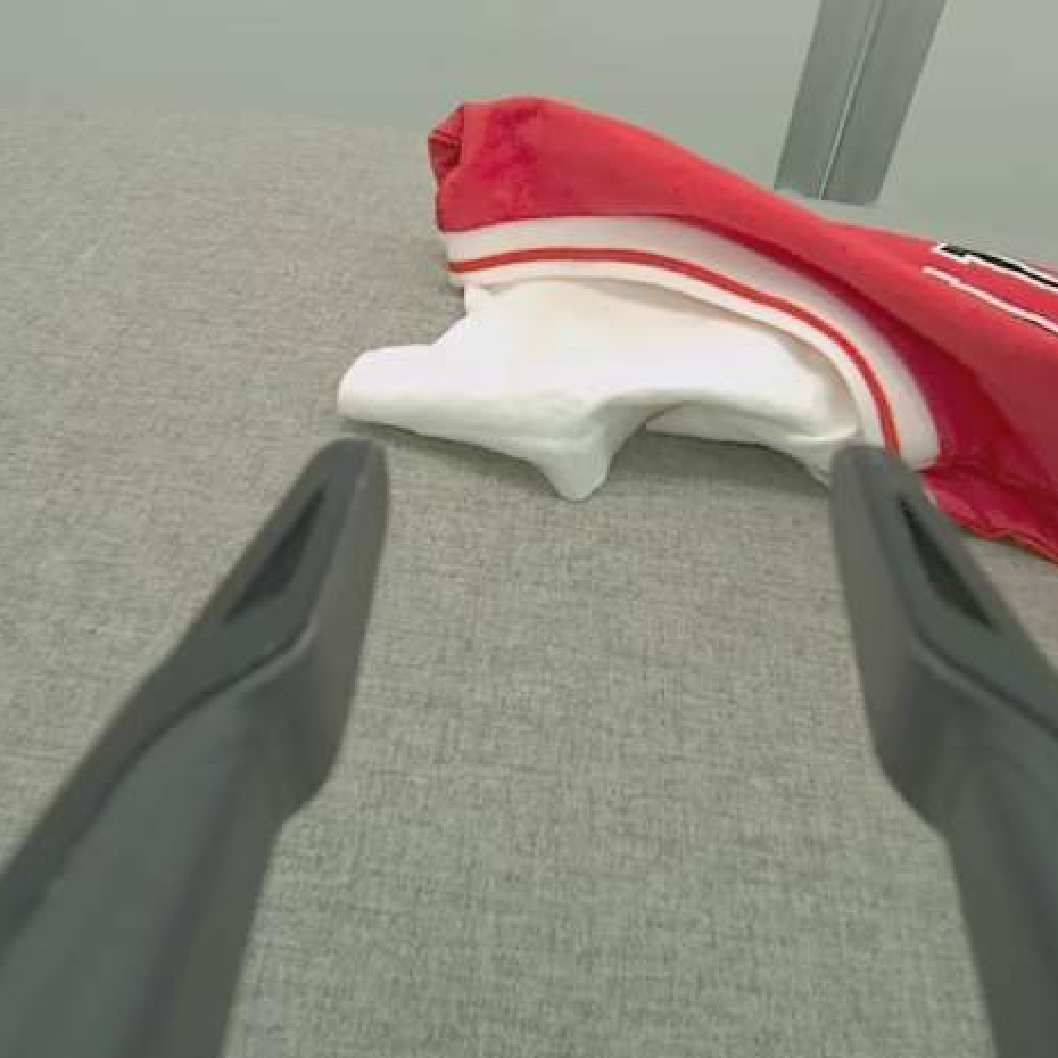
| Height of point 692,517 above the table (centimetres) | 0.0 |
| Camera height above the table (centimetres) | 17.9 |
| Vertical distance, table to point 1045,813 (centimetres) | 12.0 |
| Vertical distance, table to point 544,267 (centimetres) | 1.6 |
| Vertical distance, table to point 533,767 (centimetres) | 0.0 |
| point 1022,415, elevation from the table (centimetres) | 3.6 |
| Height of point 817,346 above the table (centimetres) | 3.6 |
